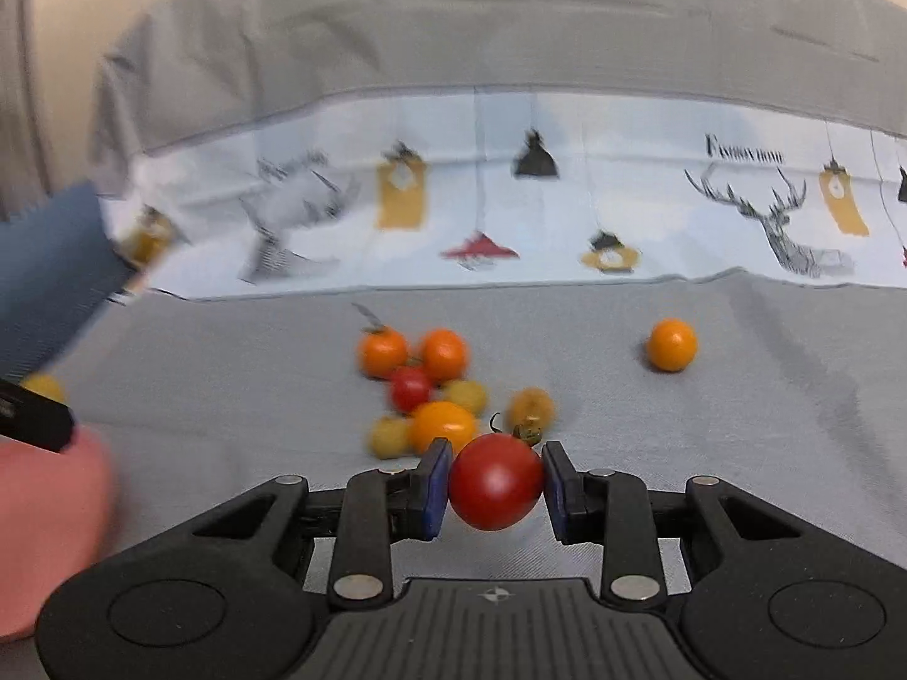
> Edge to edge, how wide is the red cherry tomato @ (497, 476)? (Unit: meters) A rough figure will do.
Just about 0.03 metres.
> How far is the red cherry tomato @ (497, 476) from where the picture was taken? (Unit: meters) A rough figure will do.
Looks like 0.12 metres.
